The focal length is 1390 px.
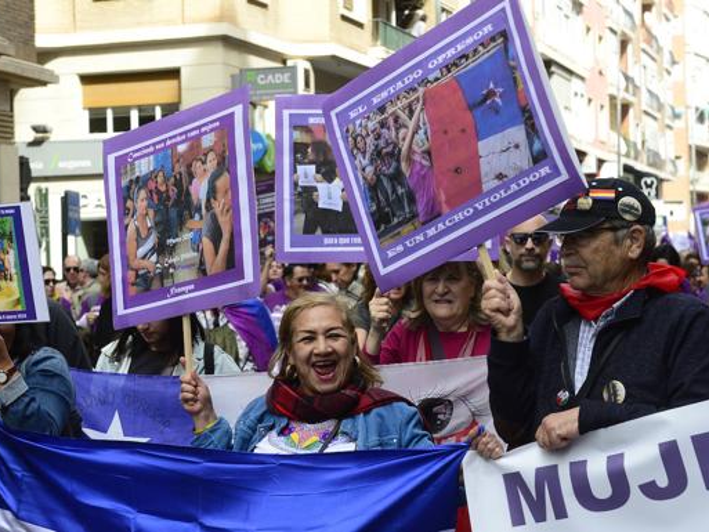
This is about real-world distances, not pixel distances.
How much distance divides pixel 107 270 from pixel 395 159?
16.3 feet

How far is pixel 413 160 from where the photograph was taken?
14.9 ft

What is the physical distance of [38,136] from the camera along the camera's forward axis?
27.2 meters

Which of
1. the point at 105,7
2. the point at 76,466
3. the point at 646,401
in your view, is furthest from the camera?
the point at 105,7

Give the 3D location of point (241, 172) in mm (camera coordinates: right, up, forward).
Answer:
(-412, 342, 5059)

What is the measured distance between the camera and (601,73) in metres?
53.2

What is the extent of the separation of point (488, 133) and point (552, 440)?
0.97 metres

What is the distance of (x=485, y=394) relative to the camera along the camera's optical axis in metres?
5.48

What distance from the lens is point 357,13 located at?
2998 centimetres

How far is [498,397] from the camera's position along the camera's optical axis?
4.03m

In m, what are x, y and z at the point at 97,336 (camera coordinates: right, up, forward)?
(-1.57, -0.43, 8.47)

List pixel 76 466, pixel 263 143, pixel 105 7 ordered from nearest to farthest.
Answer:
pixel 76 466
pixel 263 143
pixel 105 7

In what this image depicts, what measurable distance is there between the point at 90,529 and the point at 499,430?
1.57 metres

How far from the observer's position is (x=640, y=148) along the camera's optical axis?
200 feet

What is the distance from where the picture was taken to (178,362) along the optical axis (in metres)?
6.02

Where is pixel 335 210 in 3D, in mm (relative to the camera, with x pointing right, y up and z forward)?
(-94, 268, 6753)

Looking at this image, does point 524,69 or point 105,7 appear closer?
point 524,69

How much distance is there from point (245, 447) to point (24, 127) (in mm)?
24659

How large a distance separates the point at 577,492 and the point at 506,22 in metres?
1.39

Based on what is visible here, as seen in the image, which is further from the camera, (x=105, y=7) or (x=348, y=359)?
(x=105, y=7)

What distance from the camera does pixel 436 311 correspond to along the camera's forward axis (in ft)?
17.9

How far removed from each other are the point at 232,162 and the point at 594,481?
1.89m

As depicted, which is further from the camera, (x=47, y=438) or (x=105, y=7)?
(x=105, y=7)
